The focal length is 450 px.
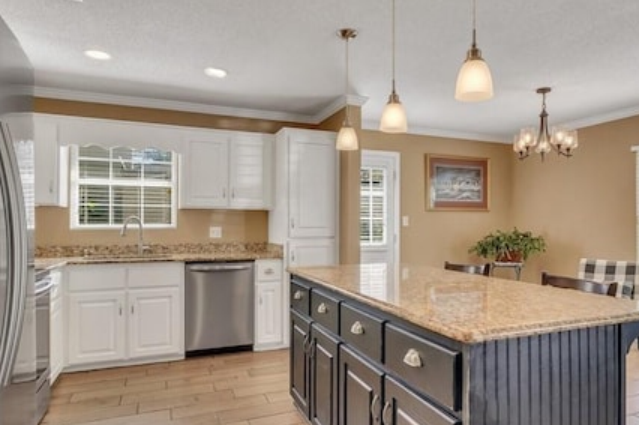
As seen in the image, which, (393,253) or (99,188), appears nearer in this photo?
(99,188)

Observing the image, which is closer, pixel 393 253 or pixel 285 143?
pixel 285 143

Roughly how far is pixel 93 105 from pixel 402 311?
4086 millimetres

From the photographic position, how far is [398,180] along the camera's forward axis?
5592 millimetres

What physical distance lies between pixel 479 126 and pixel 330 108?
2086 millimetres

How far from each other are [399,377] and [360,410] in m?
0.39

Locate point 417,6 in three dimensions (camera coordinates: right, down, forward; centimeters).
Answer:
(57, -116, 252)

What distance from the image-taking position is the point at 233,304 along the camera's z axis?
4.25m

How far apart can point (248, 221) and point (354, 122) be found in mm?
1603

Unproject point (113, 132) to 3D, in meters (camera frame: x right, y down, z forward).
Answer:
(-1.86, -0.72, 4.30)

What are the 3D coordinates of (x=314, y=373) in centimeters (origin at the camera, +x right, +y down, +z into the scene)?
(-2, 89, 249)

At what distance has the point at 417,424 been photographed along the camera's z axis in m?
1.46

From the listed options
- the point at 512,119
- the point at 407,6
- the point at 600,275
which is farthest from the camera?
the point at 512,119

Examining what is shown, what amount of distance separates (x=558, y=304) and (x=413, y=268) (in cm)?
135

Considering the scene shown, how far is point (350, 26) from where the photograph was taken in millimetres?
2821

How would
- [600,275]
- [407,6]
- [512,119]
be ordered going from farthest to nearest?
[512,119] > [600,275] > [407,6]

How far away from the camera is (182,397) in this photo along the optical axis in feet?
10.6

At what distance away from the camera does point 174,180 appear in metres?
4.74

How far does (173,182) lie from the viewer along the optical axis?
15.6ft

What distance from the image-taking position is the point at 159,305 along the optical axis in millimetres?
4054

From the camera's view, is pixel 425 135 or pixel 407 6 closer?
pixel 407 6

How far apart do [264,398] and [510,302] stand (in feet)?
6.98

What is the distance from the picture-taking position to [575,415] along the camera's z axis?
1.38 meters
